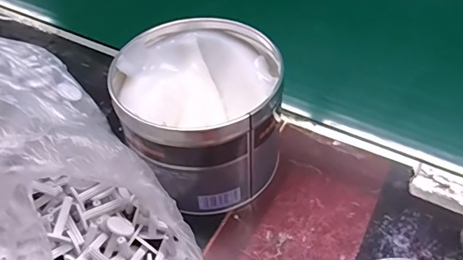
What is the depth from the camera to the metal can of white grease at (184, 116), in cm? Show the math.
Edges: (194, 17), (196, 215)
Actual span across the view ≈ 16.3 cm
Apparent span = √((196 − 194)² + (215 − 17)²) = 198 px
Focal length ≈ 440 px
Depth = focal length × actual span ÷ apparent span = 440 × 16.3 ÷ 198 = 36.2 cm
